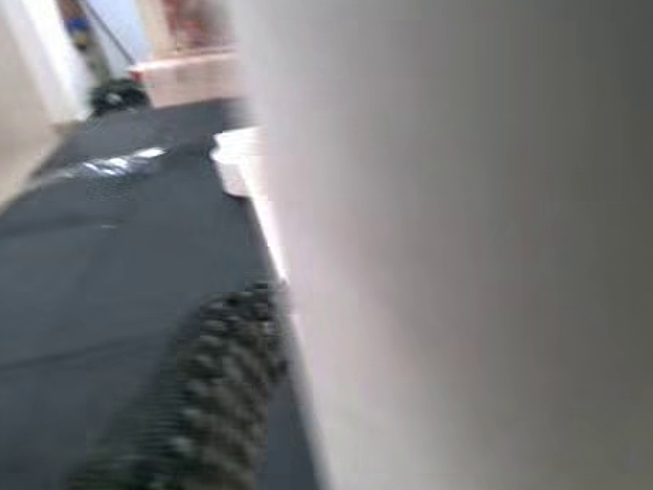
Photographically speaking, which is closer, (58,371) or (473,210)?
(473,210)

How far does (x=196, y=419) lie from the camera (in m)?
0.06

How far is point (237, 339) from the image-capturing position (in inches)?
2.98

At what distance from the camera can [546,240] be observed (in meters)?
0.04

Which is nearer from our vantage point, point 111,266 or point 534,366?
point 534,366

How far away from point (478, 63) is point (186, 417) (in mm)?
49

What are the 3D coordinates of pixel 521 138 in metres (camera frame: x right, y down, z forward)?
(0.015, -0.008, 0.041)

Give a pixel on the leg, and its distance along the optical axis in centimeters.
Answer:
(514, 283), 4.6 centimeters

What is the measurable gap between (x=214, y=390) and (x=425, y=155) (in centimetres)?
4.0

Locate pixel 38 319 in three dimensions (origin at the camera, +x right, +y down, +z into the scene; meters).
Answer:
(-0.201, 0.053, 0.405)

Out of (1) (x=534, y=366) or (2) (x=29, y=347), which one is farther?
(2) (x=29, y=347)

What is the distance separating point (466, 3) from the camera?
39 millimetres

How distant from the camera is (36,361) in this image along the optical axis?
0.36 m

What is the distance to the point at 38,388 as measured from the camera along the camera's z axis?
0.34 meters

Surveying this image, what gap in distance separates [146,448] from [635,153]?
0.183 ft

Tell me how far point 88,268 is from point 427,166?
0.46 metres

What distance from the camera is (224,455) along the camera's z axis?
0.07 meters

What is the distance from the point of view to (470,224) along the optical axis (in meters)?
0.04
